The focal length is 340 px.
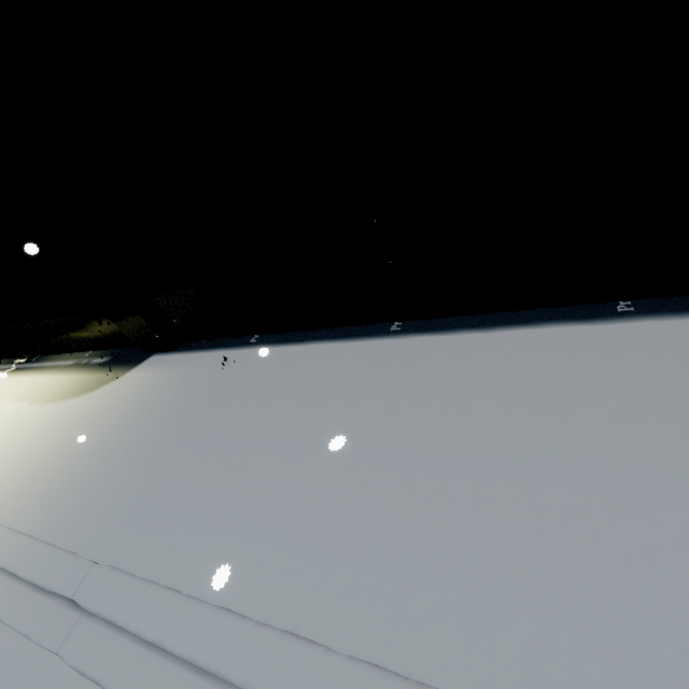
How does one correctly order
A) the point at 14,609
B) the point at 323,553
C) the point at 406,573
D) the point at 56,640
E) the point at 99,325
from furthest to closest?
the point at 99,325 > the point at 14,609 > the point at 56,640 > the point at 323,553 > the point at 406,573

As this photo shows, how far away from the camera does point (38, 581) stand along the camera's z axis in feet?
12.4

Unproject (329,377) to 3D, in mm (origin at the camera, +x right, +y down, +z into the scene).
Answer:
(-192, 434, 4555)

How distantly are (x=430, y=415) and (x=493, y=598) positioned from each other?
159 cm

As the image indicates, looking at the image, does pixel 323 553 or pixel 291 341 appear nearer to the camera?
pixel 323 553

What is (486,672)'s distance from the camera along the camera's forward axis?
6.88 feet

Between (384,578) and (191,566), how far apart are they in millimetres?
1906

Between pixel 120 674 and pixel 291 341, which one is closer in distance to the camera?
pixel 120 674

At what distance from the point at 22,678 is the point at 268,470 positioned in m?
2.99

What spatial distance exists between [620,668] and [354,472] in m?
2.14

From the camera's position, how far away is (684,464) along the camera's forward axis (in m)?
2.51

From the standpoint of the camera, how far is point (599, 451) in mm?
2758

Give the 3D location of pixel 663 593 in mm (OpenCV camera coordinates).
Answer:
(1924, 1502, 2076)

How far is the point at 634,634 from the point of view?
1.99 meters

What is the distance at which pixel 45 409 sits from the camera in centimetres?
688

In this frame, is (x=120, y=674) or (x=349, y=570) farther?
(x=120, y=674)

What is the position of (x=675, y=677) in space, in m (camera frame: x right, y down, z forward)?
(1.76, 1.77, 1.83)

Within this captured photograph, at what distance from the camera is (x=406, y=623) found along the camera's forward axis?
241 centimetres

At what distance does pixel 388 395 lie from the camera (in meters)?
3.96

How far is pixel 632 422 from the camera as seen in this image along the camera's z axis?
2.84m

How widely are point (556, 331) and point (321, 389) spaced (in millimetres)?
2807

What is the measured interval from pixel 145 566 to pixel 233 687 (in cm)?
146

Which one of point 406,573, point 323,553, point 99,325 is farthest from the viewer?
point 99,325
